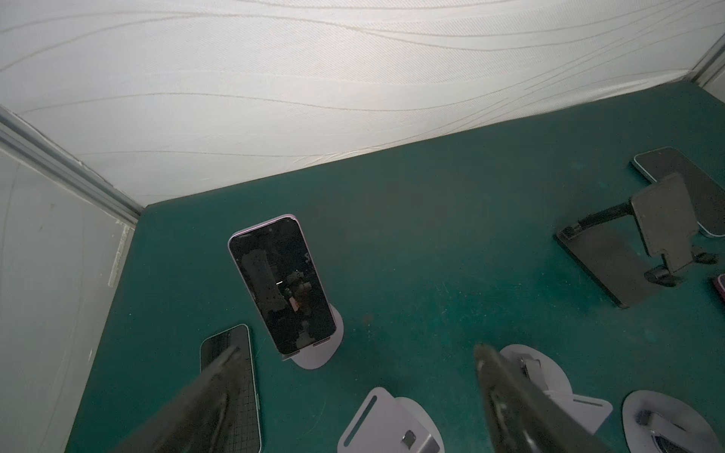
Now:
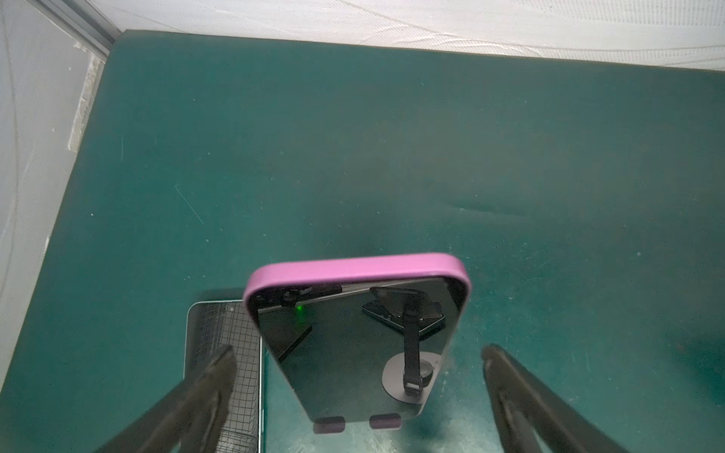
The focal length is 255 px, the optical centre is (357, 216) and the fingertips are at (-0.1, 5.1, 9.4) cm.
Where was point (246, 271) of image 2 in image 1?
[238, 310]
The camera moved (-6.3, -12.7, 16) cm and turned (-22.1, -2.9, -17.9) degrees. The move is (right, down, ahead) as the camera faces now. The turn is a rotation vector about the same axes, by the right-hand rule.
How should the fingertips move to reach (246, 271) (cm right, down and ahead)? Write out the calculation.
Same point in image 1: (238, 310)
Lens distortion: small
Corrected for the turn = (238, 310) rotated by (22.1, 2.9, 17.9) degrees = (250, 172)
Shift in y = 172 - 271 = -99 px
Pixels from centre = 172 - 216 = -44 px
Depth = (focal length × move down - pixels from centre × move ahead) / shift = (255 × (-12.7) - (-44) × 16) / (-99) = (-3238.5 - (-704)) / (-99) = -2534.5 / (-99) = 25.6 cm
Right of the camera ≈ -11.2 cm
Down from the camera ≈ 5.1 cm
From the fingertips = (right, down, depth) - fingertips = (-11.2, 5.1, 25.6) - (-0.1, 5.1, 9.4) = (-11.1, 0.0, 16.2) cm
If I closed now, would that point be between the fingertips? no
